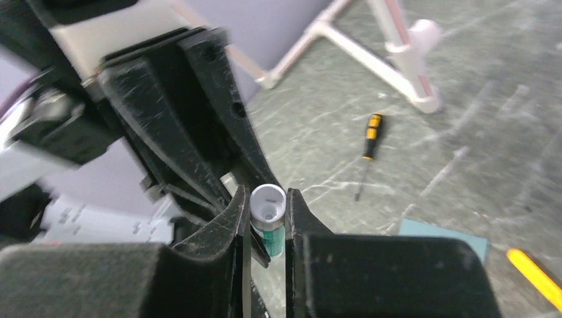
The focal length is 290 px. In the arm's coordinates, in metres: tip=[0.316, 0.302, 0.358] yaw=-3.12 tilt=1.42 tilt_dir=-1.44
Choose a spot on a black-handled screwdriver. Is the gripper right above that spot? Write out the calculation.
Black-handled screwdriver: pixel (373, 130)
Spot straight below the gripper: (433, 270)
Error right in the image ≈ -0.037 m
Error up in the image ≈ 0.229 m
Image right, in the arm's axes = (cos(yaw), sin(yaw)) = (cos(-3.12), sin(-3.12)) = (-1.000, -0.022)
Image up, in the arm's axes = (-sin(yaw), cos(yaw)) = (0.022, -1.000)
Move = error right * image right + error up * image up = -0.037 * (-1.000, -0.022) + 0.229 * (0.022, -1.000) = (0.042, -0.228) m
New position = tip + move = (0.316, 0.302) + (0.042, -0.228) = (0.358, 0.074) m
Distance to move = sqrt(0.042^2 + (-0.228)^2) = 0.232 m
Lined up (within 0.02 m)? 0.232 >= 0.02, so no
